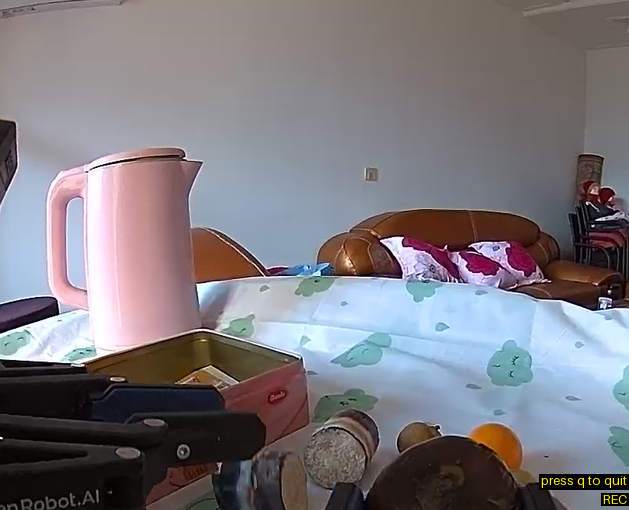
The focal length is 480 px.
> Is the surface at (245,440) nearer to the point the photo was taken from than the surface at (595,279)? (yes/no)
yes
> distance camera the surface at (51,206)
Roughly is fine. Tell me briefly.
The depth of the surface at (51,206) is 52 centimeters.
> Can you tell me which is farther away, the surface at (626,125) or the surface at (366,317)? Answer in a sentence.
For the surface at (626,125) versus the surface at (366,317), the deeper object is the surface at (626,125).
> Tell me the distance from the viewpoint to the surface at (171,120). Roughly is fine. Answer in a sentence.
The surface at (171,120) lies at roughly 257 centimeters from the camera.
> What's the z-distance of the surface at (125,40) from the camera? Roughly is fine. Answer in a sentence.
From where the picture was taken, the surface at (125,40) is about 240 centimeters away.
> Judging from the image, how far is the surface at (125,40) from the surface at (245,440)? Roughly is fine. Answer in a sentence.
The distance from the surface at (125,40) to the surface at (245,440) is 282 centimeters.
